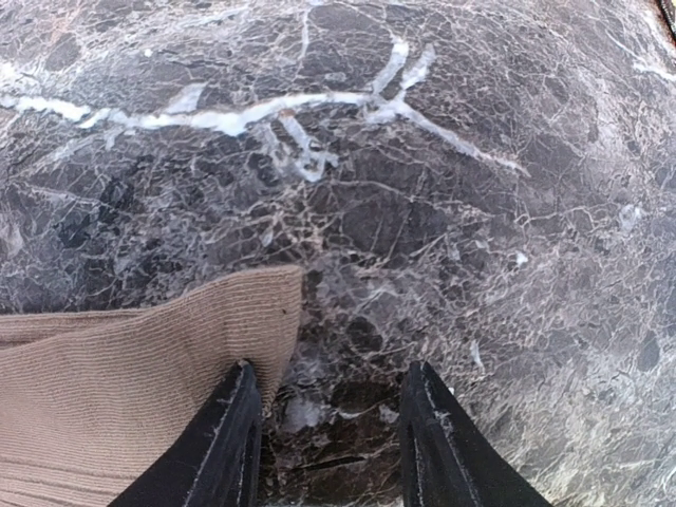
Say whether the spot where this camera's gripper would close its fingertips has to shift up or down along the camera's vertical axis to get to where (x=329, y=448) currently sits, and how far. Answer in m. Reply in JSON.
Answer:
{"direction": "down", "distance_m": 0.026}

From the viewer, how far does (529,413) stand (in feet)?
0.32

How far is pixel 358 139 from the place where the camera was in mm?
96

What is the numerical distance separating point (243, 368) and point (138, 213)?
54mm

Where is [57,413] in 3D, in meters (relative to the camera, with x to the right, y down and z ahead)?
(-0.088, 0.052, 0.088)

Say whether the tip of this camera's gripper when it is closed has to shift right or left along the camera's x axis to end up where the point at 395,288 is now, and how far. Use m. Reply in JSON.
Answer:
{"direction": "right", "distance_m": 0.017}

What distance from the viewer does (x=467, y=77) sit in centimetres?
9.8

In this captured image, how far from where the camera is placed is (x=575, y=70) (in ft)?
0.33

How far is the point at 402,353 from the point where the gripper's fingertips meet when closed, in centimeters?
2.5

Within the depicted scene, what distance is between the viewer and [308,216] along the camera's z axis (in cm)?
9.5

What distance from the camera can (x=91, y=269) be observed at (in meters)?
0.09

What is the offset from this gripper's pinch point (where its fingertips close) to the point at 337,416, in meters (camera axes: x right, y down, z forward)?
(0.002, 0.016, 0.014)

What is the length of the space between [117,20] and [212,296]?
10.1cm

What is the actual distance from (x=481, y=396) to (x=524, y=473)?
0.132 feet

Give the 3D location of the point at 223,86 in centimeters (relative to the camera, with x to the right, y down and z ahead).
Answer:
(-3.0, -4.9, 9.4)

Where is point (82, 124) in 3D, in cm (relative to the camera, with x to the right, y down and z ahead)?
(-7.8, -4.2, 9.2)

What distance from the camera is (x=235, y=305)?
91mm

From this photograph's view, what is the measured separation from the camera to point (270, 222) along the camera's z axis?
0.310ft

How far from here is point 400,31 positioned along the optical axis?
9.7 cm

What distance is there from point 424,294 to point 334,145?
0.05 meters

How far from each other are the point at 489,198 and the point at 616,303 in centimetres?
6.5

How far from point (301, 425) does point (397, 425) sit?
0.091 feet
